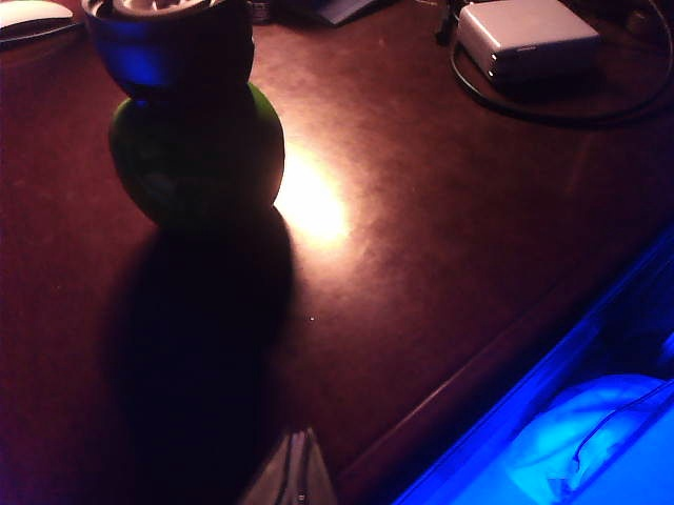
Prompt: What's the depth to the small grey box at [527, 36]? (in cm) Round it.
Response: Close to 34 centimeters.

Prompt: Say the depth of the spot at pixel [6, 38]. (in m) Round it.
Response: Roughly 0.43 meters from the viewpoint.

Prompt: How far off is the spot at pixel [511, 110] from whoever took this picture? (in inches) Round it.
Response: It's about 13 inches away.

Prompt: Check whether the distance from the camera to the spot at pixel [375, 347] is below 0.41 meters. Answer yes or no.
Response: yes

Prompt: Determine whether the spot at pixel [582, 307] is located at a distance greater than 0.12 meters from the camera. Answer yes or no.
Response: yes

